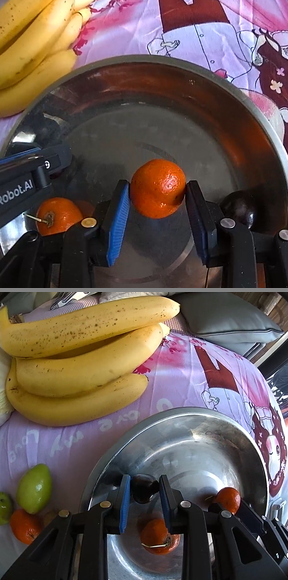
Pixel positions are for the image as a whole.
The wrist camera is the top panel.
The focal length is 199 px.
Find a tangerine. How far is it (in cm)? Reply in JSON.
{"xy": [158, 183], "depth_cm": 10.8}
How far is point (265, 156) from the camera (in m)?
0.112
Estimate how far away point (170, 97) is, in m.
0.152
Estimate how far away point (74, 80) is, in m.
0.149
